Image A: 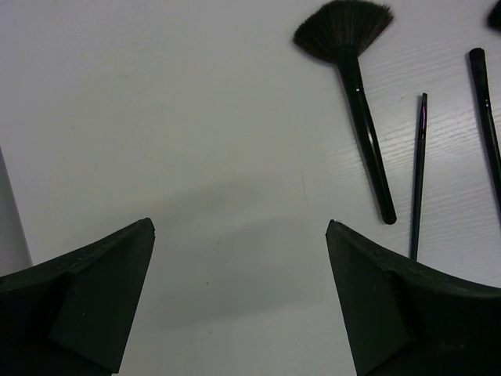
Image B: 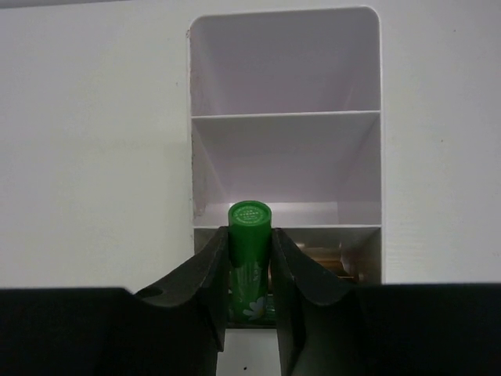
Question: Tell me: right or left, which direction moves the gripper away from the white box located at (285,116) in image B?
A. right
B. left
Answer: B. left

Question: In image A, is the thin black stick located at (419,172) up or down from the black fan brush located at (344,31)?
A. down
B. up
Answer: A. down

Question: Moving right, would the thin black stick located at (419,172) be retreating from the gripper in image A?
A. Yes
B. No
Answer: A. Yes

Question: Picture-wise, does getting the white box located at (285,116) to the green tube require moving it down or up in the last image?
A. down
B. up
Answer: A. down

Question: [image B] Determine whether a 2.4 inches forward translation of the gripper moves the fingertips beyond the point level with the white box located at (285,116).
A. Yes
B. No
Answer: A. Yes

